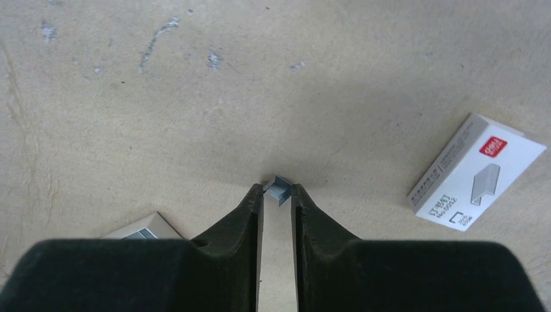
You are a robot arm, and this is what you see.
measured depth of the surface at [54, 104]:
5.4 in
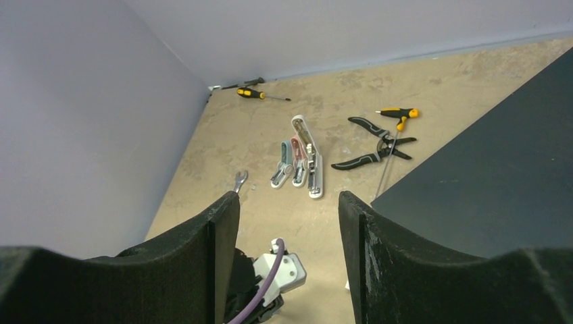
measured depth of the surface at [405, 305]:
2.5 in
